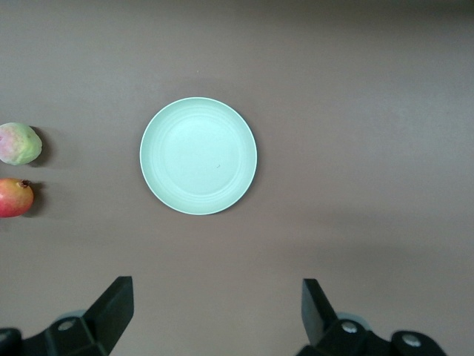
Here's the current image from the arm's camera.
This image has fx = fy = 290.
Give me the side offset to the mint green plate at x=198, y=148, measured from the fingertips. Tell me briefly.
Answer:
It's 2.6 in left.
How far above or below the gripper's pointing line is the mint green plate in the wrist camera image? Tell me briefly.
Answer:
Go 2.8 in up.
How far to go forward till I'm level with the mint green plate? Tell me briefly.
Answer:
16.6 in in the pointing direction.
